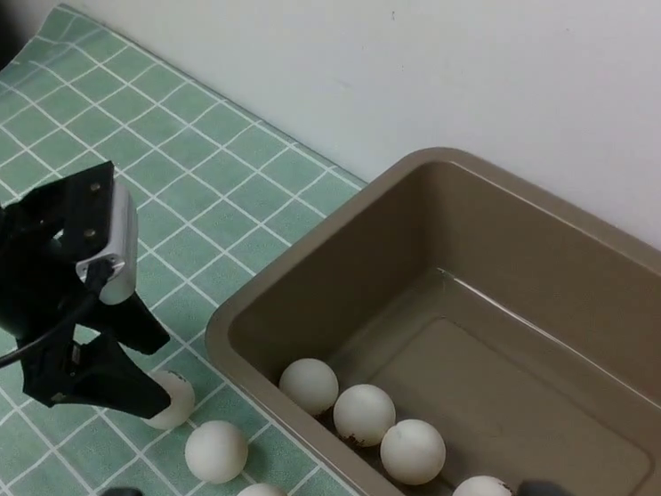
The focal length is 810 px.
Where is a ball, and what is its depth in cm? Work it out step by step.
Position in the image: (411, 442)
Endpoints: (380, 452), (445, 452)
Size in pixels = 445 - 380 = 65 px
Physical size: about 4.1 cm
Depth = focal length * physical size / size in pixels = 810 * 4.1 / 65 = 51.1 cm
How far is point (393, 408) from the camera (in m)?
0.536
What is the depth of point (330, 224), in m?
0.548
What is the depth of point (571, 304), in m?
0.542
